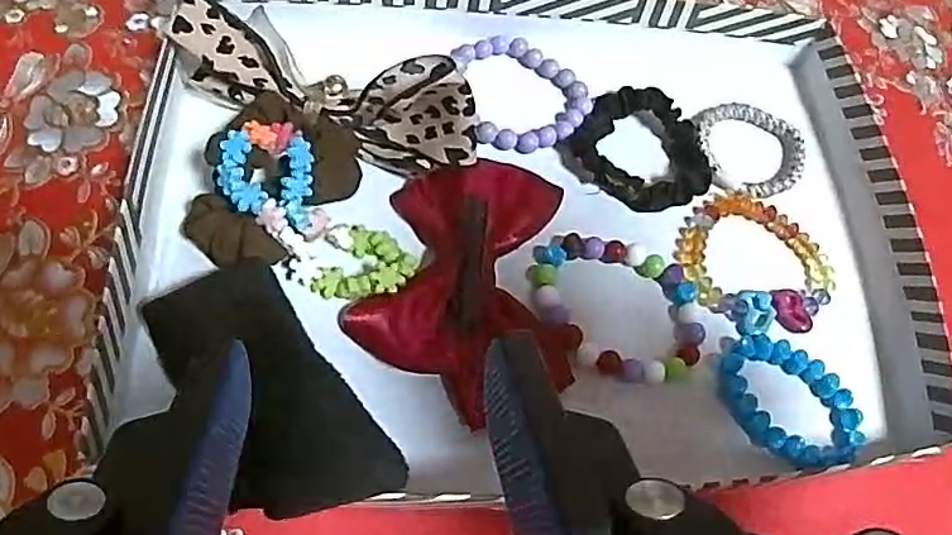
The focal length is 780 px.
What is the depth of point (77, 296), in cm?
29.2
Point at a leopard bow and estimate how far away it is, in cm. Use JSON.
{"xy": [415, 118], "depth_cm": 30.8}
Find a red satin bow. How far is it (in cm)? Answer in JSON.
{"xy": [470, 214], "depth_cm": 29.7}
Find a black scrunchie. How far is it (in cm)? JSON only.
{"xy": [688, 180], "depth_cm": 32.7}
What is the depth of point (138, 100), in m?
0.35
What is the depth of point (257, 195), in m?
0.29
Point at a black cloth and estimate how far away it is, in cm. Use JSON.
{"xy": [316, 454], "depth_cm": 21.3}
